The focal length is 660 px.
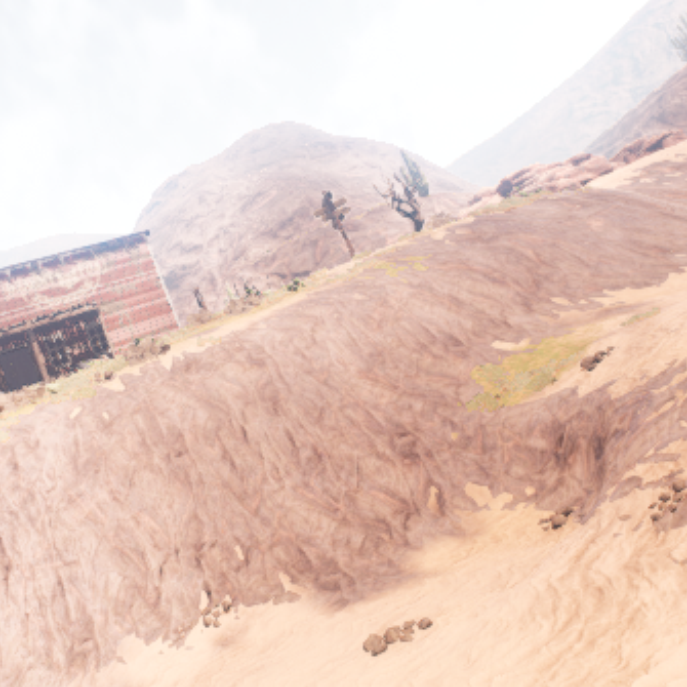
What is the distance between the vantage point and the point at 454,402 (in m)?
13.8

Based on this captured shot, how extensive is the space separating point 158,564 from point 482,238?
13303 mm

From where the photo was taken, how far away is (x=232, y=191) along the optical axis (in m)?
67.4

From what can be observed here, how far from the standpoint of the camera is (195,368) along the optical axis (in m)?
15.2

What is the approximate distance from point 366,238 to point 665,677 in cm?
4190

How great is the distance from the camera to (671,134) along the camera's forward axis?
1565 inches

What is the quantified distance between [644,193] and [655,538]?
2315cm

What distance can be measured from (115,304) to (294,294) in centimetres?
1453

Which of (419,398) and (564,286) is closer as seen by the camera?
(419,398)

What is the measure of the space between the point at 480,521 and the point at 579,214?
12.6 meters

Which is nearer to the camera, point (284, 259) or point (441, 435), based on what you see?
point (441, 435)

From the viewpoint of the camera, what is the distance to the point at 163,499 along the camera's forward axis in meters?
12.5

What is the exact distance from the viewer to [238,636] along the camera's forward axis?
32.6ft

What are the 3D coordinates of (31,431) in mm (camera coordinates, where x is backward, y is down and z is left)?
(-13767, 1965, 6948)

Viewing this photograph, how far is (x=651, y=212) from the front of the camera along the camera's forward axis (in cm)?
2120

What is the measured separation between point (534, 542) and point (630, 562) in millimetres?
3292

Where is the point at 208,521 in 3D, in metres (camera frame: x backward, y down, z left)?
(-12.18, 3.29, 2.59)

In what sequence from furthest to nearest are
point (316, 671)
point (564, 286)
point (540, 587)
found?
point (564, 286) → point (316, 671) → point (540, 587)

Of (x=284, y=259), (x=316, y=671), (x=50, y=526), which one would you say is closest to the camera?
(x=316, y=671)

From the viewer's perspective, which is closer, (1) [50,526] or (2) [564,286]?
(1) [50,526]

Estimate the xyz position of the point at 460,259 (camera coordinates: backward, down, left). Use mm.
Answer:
(-18942, -2393, -3075)

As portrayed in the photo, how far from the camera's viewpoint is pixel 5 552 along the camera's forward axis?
38.0 feet

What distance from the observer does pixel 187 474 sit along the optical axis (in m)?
12.8
